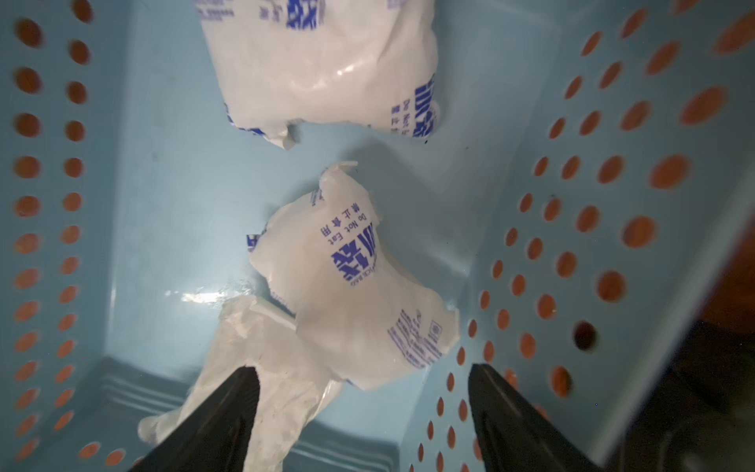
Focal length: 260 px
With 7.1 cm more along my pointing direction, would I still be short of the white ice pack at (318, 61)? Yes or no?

no

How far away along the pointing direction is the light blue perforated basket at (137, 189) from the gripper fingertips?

6.8 cm

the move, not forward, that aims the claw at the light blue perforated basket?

left 11.8 cm, then up 4.5 cm

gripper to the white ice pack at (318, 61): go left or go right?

left

